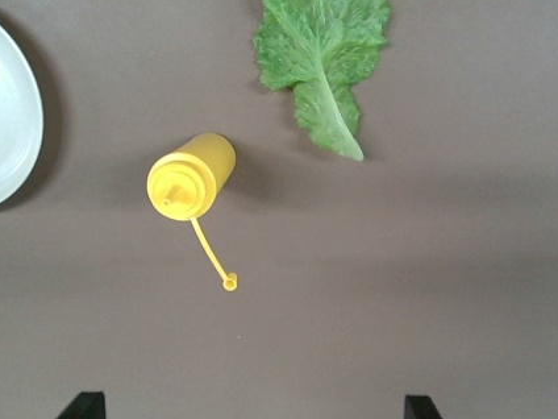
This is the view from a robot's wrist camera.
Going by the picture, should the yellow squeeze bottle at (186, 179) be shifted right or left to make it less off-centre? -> right
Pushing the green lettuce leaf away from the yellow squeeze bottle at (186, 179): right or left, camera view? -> right
